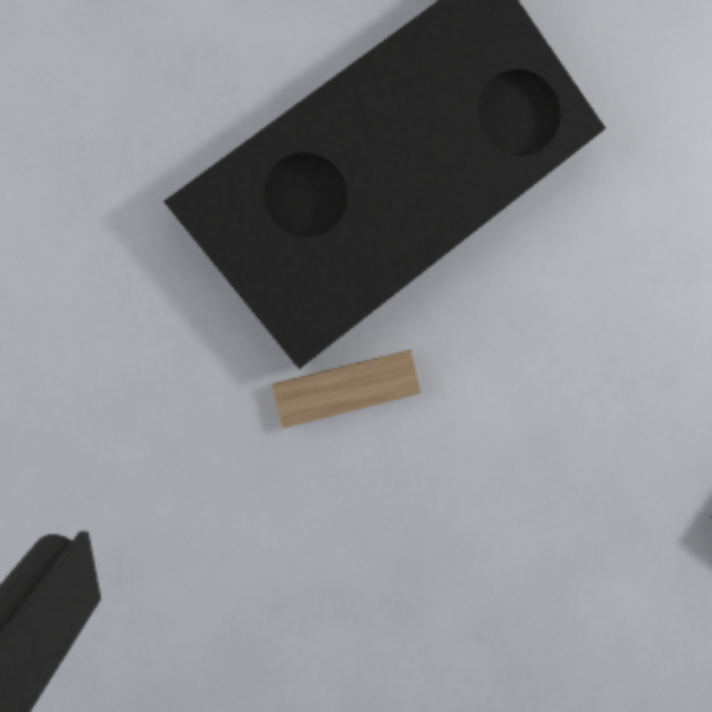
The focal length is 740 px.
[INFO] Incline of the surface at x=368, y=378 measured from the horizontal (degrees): 0
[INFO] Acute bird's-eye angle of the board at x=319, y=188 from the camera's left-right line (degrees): 38
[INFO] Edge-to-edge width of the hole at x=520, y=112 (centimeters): 3.8
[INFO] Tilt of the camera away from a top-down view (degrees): 6
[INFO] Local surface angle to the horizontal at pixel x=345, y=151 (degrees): 0
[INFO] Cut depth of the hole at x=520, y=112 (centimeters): 0.9
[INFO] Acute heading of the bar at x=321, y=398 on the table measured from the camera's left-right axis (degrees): 13
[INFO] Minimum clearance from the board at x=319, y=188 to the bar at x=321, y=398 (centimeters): 0.4
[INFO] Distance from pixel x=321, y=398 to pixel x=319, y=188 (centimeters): 9.3
